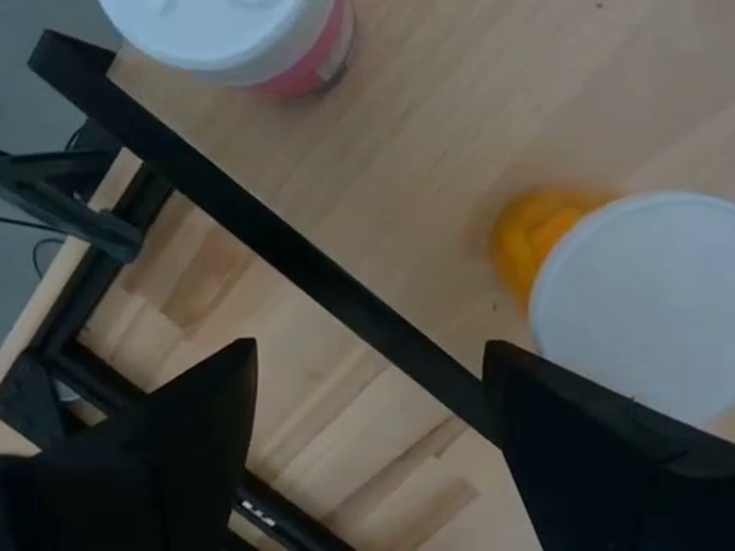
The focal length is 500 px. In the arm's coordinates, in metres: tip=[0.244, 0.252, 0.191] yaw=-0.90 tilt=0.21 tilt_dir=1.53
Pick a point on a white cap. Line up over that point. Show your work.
White cap: at (665, 305)
Going straight down, the gripper lands at: (385, 335)
Offset right in the picture ≈ 0.052 m
Offset up in the picture ≈ 0.019 m
Picture right, in the arm's axes = (cos(yaw), sin(yaw)) = (cos(-0.90), sin(-0.90)) = (0.622, -0.783)
Picture up, in the arm's axes = (-sin(yaw), cos(yaw)) = (0.783, 0.622)
Move = offset right × picture right + offset up × picture up = 0.052 × (0.622, -0.783) + 0.019 × (0.783, 0.622) = (0.047, -0.029) m
Target = tip + move = (0.244, 0.252) + (0.047, -0.029) = (0.291, 0.223) m
Length of the move = √(0.047² + (-0.029)²) = 0.055 m
Already lined up (within 0.02 m)? 0.055 ≥ 0.02, so no
